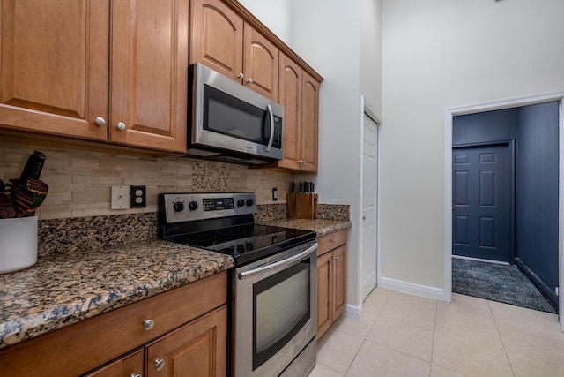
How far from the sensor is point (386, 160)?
117 inches

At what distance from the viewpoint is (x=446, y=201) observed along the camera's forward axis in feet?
8.65

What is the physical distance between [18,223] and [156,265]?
1.38ft

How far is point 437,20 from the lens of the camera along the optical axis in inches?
108

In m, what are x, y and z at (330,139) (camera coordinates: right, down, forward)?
(0.46, -0.46, 2.39)

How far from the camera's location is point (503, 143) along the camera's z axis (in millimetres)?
3955

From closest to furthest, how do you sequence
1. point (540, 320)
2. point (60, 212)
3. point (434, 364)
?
point (60, 212)
point (434, 364)
point (540, 320)

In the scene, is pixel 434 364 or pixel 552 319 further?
pixel 552 319

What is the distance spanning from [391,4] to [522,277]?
380cm

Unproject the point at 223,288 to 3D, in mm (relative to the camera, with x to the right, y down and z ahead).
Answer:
(-236, 401, 1023)

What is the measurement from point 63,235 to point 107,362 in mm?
620

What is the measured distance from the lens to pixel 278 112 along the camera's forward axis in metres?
1.77

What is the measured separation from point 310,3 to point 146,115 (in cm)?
231

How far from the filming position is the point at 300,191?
8.03 feet

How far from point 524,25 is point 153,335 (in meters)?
3.63

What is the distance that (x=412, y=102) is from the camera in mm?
2838

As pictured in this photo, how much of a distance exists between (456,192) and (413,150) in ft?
7.12

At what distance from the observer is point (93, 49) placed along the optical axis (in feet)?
3.01

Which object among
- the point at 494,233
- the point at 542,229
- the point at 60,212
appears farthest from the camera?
the point at 494,233

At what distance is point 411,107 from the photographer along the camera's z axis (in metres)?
2.84

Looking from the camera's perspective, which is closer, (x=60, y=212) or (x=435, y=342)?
(x=60, y=212)

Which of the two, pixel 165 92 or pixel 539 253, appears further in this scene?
pixel 539 253

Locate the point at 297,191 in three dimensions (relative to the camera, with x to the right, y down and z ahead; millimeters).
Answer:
(154, 26, 2541)
